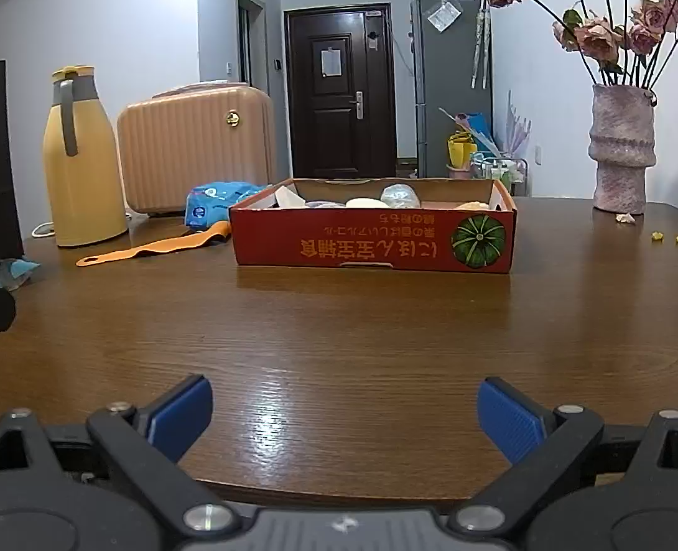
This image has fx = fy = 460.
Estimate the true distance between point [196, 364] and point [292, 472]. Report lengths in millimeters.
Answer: Somewhere around 144 millimeters.
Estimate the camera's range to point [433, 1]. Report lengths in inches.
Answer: 112 inches.
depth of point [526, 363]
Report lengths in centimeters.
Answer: It's roughly 31 centimeters from the lens.
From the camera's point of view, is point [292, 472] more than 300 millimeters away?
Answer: No.
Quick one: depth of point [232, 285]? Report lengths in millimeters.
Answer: That's 495 millimeters.
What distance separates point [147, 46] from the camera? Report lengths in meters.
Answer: The depth is 2.74 meters.
